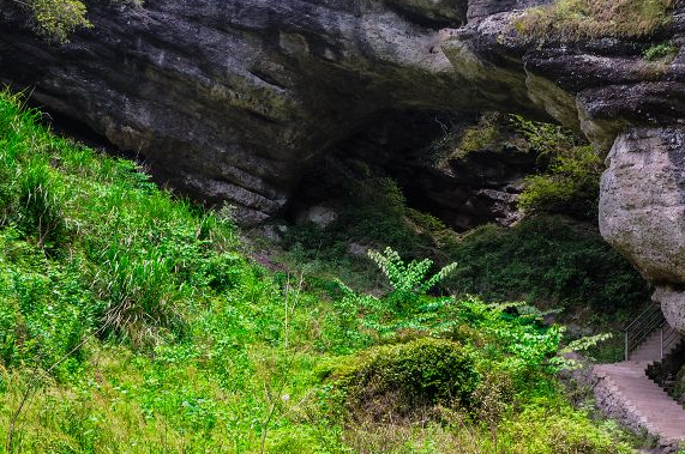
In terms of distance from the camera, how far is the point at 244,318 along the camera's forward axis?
1034 centimetres

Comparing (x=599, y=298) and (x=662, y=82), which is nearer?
(x=662, y=82)

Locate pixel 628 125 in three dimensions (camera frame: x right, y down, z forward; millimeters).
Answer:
(4796, -1707, 10824)

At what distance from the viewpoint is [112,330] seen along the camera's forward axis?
9.00 m

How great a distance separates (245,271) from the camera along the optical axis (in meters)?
13.0

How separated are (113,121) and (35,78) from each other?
2295mm

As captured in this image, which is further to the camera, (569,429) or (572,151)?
(572,151)

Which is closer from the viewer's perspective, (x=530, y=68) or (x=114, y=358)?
(x=114, y=358)

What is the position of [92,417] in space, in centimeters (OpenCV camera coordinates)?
(-202, 155, 608)

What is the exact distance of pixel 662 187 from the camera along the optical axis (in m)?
10.1

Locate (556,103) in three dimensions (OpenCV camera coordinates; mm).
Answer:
(4330, -2505, 13220)

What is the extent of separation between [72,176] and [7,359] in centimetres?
634

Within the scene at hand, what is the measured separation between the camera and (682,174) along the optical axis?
32.2 ft

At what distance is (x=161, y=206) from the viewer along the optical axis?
13.7 metres

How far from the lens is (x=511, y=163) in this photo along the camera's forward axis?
21.4 meters

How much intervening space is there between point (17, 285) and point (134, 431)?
12.6 feet

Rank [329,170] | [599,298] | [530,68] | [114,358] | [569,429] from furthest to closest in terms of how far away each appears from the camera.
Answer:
[329,170]
[599,298]
[530,68]
[114,358]
[569,429]

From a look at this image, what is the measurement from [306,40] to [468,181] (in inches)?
303

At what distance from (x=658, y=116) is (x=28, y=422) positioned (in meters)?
9.27

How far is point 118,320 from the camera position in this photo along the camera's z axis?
30.0 feet

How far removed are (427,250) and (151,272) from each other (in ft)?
36.5

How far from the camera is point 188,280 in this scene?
11494 millimetres

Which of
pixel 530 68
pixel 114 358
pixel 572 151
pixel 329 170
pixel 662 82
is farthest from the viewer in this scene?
pixel 329 170
